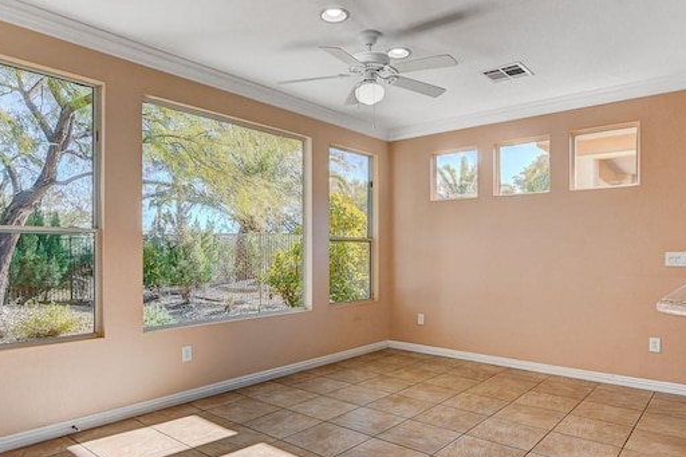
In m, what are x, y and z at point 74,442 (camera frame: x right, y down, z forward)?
(-1.70, 1.36, 2.97)

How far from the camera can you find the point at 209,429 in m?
3.20

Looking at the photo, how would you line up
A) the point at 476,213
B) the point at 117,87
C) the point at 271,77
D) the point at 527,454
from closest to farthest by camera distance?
the point at 527,454, the point at 117,87, the point at 271,77, the point at 476,213

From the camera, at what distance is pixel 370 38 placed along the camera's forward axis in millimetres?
3242

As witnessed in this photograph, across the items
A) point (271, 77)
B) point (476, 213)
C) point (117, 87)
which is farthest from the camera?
point (476, 213)

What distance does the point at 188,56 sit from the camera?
373 cm

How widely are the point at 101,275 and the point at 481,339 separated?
3819 mm

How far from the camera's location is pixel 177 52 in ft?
12.0

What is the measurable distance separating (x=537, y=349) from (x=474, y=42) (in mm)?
3085

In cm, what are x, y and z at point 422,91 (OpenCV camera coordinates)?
(58, -98, 343)

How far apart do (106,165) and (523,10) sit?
9.69ft

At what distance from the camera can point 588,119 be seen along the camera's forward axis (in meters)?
4.51

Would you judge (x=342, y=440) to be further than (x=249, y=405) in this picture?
No

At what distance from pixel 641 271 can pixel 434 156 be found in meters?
2.49

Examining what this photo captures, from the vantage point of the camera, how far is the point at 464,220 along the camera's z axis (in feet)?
17.5

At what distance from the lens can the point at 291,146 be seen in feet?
16.0

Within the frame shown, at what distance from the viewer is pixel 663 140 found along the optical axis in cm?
411

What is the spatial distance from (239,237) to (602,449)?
3.19m

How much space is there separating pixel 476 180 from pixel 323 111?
185 cm

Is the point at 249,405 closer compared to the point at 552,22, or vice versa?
the point at 552,22

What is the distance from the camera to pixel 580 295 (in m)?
4.52

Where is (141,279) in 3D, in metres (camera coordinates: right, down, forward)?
(-1.51, 0.38, 3.56)
